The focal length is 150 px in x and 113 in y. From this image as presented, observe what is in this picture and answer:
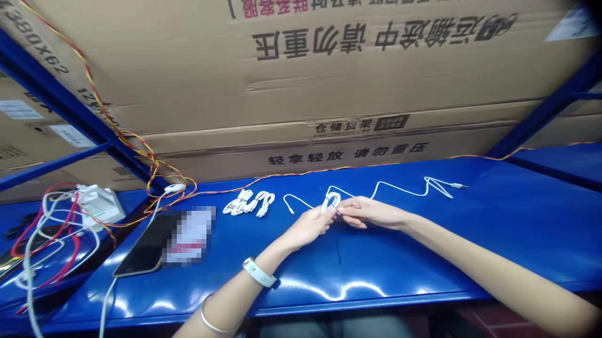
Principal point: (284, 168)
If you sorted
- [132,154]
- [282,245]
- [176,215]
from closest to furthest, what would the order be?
1. [282,245]
2. [176,215]
3. [132,154]

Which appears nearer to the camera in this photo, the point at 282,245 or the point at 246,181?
the point at 282,245

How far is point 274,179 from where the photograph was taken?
1.619 feet

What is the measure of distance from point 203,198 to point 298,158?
12.95 inches

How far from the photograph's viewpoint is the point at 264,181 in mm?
492

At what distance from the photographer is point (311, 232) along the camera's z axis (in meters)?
0.25

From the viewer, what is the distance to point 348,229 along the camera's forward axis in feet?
0.97

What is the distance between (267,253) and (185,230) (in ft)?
0.87

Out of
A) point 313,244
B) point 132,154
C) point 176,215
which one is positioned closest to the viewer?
point 313,244

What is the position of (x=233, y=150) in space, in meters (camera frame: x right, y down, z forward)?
(-0.142, -0.066, 0.418)

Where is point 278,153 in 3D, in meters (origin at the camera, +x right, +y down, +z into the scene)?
(-0.015, -0.060, 0.439)

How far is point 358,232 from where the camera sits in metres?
0.29

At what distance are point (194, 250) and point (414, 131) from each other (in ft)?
2.21

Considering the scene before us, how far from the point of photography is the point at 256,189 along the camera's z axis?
456 millimetres

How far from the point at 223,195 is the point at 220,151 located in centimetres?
17.9

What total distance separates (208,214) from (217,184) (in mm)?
144

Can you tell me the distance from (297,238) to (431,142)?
1.778 ft

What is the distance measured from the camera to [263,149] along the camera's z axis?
421 mm

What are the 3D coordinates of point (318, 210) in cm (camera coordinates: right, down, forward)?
(6.5, 10.7, 28.4)

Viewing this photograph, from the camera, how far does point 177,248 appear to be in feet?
1.18

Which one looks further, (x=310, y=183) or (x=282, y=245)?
(x=310, y=183)

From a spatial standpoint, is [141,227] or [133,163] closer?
[141,227]

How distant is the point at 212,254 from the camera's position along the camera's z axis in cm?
33.5
